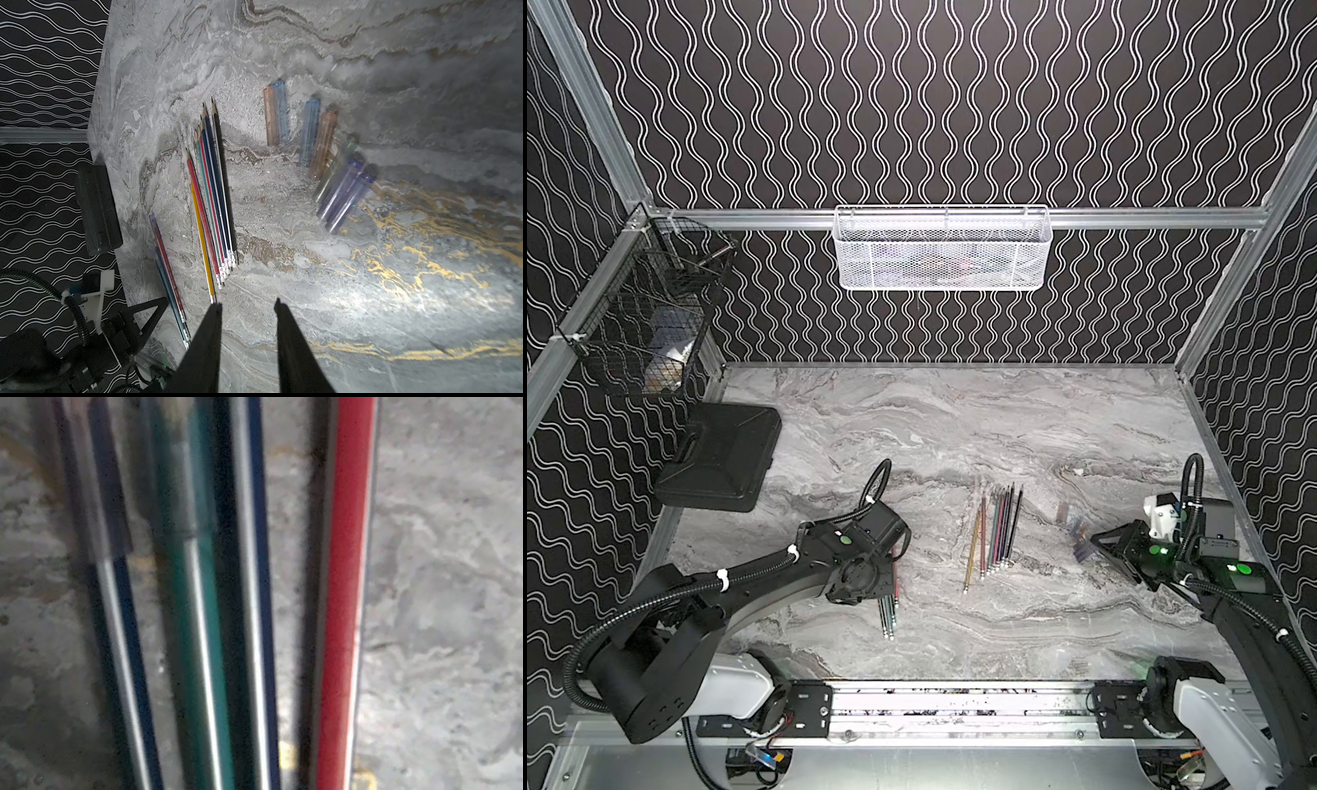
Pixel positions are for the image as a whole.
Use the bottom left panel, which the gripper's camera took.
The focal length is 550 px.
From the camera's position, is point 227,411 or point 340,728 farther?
point 340,728

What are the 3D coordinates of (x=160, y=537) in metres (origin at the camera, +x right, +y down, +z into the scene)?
(-0.017, -0.009, 0.090)

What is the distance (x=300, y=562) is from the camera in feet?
0.33

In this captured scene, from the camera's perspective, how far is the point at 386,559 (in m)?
0.11

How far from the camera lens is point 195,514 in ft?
0.29

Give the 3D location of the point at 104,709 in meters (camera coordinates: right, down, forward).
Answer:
(-0.028, 0.019, 0.095)

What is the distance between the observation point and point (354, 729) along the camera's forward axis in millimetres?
109

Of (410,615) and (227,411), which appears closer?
(227,411)

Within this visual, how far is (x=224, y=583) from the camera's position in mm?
96

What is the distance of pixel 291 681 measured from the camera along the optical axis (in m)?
0.10

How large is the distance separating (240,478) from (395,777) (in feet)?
0.21

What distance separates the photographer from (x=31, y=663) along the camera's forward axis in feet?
0.29

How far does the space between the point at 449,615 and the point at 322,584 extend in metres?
0.03

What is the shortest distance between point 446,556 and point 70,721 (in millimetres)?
73

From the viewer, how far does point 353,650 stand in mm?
104

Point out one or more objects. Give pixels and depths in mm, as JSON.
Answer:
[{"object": "red pencil", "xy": [350, 549], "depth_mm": 99}]

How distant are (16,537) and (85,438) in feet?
0.06
